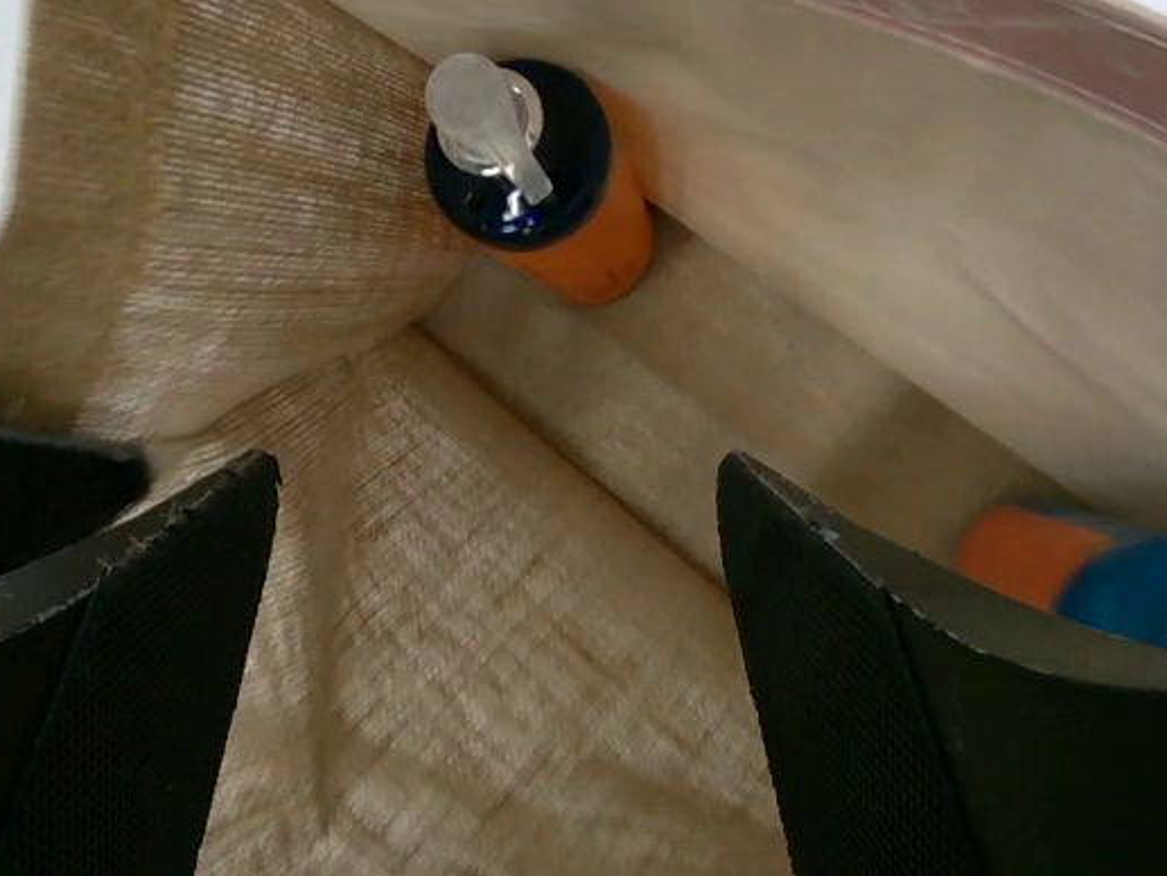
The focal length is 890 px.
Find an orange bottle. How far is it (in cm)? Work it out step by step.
Location: (527, 170)
Opposite edges: (450, 219), (610, 140)
Span in pixels = sqrt((610 - 450)^2 + (219 - 140)^2) = 178 px
True span: about 5.0 cm
Depth = focal length * true span / span in pixels = 890 * 5.0 / 178 = 25.0 cm
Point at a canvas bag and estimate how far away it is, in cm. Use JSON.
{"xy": [937, 170], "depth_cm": 18.4}
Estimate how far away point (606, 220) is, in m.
0.274
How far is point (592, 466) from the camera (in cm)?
37.5
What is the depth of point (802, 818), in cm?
10.6
